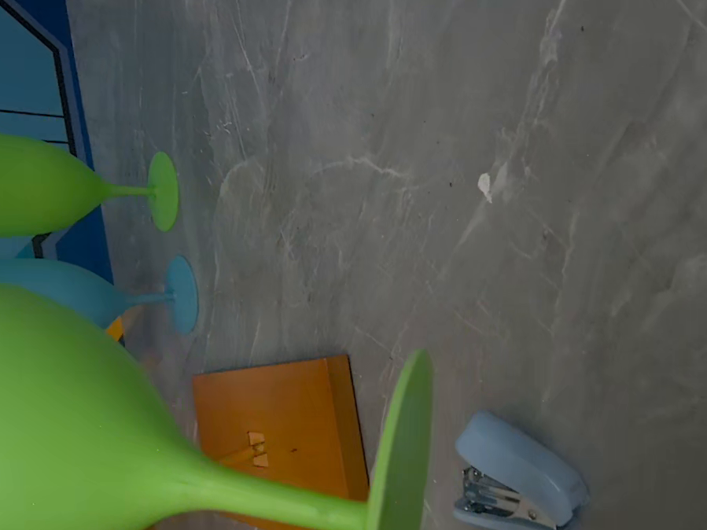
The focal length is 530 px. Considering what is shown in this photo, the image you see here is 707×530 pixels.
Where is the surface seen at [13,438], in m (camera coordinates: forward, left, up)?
(0.094, 0.062, -0.030)

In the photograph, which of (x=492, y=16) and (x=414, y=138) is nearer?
(x=492, y=16)

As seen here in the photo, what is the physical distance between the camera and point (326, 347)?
0.360 m

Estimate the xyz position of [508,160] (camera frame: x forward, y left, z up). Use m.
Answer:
(0.249, -0.072, 0.044)

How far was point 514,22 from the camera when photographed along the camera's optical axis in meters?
0.244

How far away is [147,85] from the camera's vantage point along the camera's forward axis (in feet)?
1.849

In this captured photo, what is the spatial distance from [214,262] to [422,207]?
24.9cm

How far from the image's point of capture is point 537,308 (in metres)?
0.239

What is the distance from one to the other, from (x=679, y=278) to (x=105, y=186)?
18.89 inches

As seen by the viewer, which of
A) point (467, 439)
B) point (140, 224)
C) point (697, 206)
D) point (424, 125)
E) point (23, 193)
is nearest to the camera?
point (697, 206)

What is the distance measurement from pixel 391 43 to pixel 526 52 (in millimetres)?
86

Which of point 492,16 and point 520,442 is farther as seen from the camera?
point 492,16

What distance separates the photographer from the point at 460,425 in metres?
0.275

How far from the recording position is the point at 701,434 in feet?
0.625

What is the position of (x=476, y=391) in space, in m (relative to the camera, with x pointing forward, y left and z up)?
(0.266, -0.063, -0.062)

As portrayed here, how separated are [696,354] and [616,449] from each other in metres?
0.050

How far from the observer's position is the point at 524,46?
0.789 feet

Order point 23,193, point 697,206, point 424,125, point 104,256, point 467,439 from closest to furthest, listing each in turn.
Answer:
point 697,206 < point 467,439 < point 424,125 < point 23,193 < point 104,256

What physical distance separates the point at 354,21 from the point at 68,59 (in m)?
0.632

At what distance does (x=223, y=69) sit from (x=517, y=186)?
0.944ft

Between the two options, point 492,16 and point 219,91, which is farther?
point 219,91

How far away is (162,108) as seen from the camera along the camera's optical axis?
0.538 metres

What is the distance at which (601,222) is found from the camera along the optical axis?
0.217 meters
